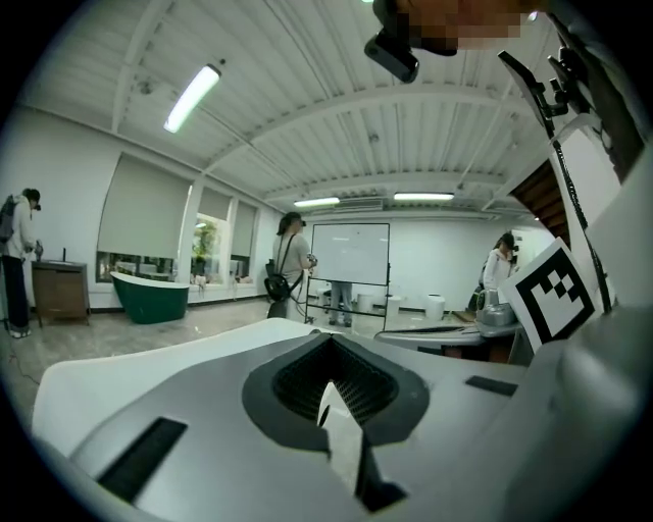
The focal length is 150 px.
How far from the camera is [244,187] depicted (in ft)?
10.46

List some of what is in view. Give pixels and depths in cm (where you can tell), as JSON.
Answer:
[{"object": "green tub", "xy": [151, 299]}, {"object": "whiteboard", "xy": [351, 253], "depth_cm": 226.0}, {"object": "backpack", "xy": [278, 286], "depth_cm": 140.7}]

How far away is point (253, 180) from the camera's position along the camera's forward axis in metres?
3.16

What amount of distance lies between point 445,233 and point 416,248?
0.84m

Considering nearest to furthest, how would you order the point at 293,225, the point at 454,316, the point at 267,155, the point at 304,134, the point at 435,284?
the point at 293,225 → the point at 304,134 → the point at 267,155 → the point at 454,316 → the point at 435,284

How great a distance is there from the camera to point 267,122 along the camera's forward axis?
1.60 meters

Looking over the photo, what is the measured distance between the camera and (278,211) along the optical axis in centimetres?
459.5

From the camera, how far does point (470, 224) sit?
10.080 feet

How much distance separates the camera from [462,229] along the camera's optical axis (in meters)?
3.17

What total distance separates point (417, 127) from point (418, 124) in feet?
0.17

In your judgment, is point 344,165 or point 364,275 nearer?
point 364,275

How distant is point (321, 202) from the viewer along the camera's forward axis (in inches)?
134.55

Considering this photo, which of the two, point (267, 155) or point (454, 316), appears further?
point (454, 316)

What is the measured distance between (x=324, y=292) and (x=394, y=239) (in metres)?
2.27

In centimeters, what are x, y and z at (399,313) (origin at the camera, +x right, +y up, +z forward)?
(170.4, -133.5, 342.4)

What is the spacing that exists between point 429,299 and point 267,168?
176.93 inches

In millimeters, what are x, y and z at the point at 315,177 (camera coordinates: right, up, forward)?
(-274, 1704, 3042)

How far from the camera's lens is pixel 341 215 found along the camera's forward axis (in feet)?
13.51
